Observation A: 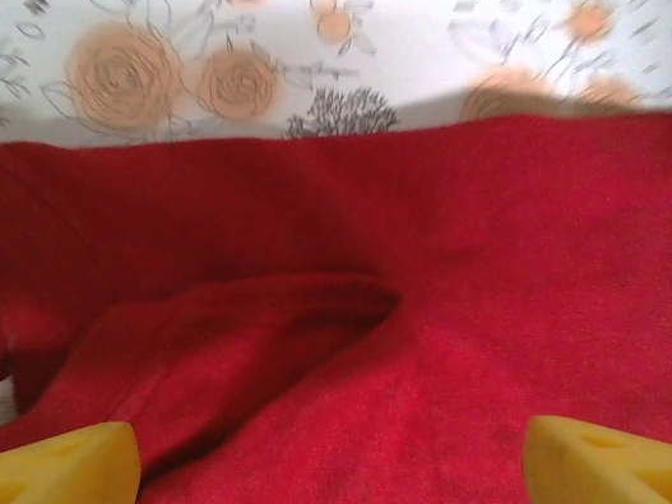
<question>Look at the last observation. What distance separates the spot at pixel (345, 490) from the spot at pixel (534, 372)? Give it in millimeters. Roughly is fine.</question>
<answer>75 mm</answer>
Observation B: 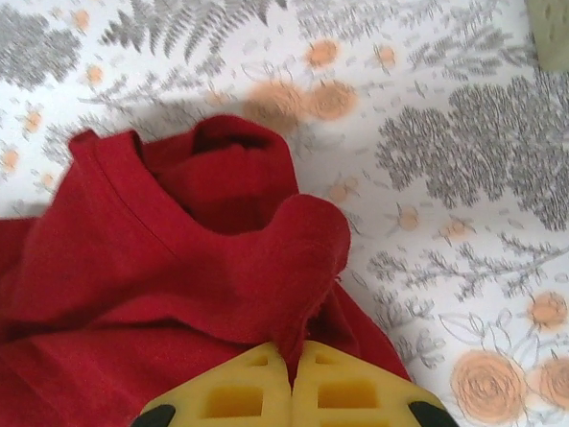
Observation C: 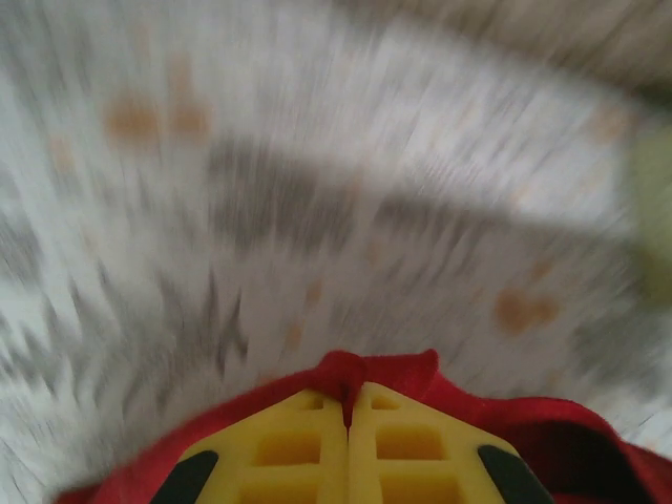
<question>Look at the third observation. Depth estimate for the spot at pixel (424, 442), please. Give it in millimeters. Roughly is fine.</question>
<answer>71 mm</answer>
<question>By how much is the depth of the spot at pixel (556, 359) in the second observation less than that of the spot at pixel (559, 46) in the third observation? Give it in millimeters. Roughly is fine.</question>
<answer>243 mm</answer>
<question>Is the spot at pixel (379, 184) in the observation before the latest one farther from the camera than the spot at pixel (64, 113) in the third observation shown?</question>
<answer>No</answer>
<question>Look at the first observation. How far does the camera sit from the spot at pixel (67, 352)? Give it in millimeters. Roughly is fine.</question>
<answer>158 mm</answer>
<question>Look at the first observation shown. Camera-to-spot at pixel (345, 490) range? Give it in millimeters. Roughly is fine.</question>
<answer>151 mm</answer>
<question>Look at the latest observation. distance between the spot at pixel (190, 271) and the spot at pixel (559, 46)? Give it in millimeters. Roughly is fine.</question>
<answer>452 mm</answer>
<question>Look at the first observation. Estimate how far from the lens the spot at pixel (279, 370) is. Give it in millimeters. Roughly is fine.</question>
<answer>158 mm</answer>
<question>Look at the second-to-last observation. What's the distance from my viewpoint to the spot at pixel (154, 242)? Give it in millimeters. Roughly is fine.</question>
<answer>210 mm</answer>
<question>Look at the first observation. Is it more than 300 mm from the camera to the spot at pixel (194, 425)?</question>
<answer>No</answer>
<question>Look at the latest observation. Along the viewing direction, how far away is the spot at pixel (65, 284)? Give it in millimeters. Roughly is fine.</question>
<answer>272 mm</answer>
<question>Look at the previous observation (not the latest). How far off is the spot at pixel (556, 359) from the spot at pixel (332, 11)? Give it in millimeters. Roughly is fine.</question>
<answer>269 mm</answer>
